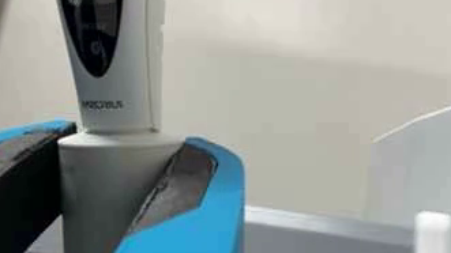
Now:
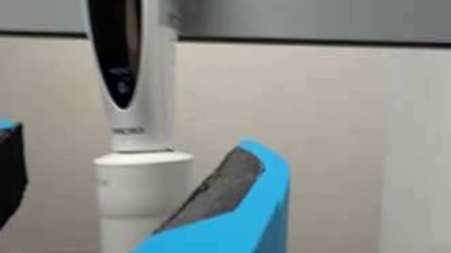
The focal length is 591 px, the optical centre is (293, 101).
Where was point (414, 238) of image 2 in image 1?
out of view
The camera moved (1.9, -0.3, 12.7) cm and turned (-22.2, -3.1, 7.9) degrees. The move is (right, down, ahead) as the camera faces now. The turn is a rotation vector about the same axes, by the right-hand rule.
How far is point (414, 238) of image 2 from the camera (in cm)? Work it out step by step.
Match in image 1: out of view, so can't triangulate
Estimated depth ≈ 44.0 cm
